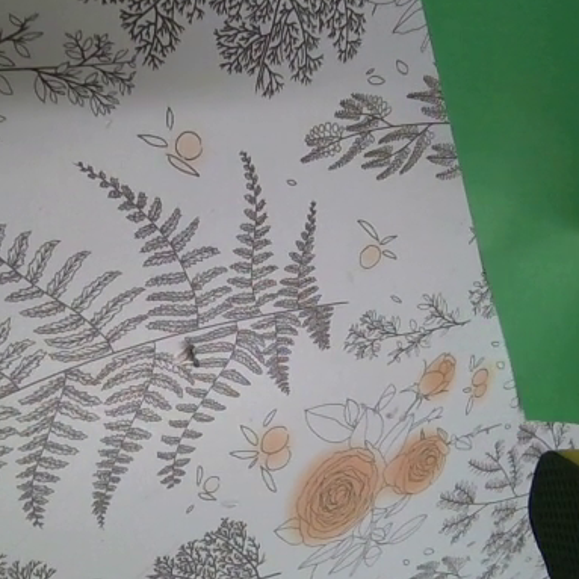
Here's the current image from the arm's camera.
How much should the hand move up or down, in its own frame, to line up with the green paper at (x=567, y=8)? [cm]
up by 6.5 cm
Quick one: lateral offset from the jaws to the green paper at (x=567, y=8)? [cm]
right by 9.3 cm
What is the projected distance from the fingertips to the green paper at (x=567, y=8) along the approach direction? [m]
0.112 m
